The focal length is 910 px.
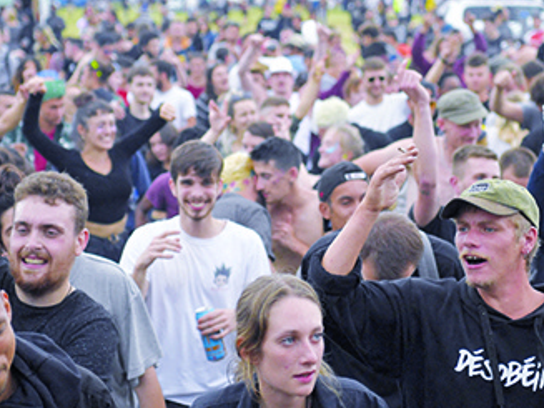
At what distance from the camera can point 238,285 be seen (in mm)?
4935

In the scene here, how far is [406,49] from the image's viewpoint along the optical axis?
829 inches

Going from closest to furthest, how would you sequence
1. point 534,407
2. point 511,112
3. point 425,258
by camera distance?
point 534,407
point 425,258
point 511,112

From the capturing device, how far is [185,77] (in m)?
13.6

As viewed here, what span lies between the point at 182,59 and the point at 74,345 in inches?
491

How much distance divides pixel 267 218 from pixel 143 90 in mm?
3852

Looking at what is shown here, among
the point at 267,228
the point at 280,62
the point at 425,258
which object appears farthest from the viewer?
the point at 280,62

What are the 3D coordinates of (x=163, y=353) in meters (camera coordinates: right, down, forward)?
(-0.57, 0.78, 4.85)

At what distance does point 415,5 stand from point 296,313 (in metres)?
51.6

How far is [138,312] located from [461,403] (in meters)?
1.57

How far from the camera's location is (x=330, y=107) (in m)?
8.73

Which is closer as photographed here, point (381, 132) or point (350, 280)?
point (350, 280)

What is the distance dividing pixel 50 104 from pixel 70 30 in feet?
108

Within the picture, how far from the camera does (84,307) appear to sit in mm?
3823

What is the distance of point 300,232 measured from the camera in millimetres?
5980

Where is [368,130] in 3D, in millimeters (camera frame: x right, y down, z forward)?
(921, -700, 8684)

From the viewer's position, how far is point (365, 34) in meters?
14.8

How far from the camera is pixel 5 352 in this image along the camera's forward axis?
2886mm

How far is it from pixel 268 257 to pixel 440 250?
3.53 feet

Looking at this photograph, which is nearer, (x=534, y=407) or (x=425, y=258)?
(x=534, y=407)

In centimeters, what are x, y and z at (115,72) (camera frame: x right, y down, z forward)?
(-209, -176, 1213)

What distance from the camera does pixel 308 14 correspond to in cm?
4472

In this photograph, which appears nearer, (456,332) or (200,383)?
(456,332)
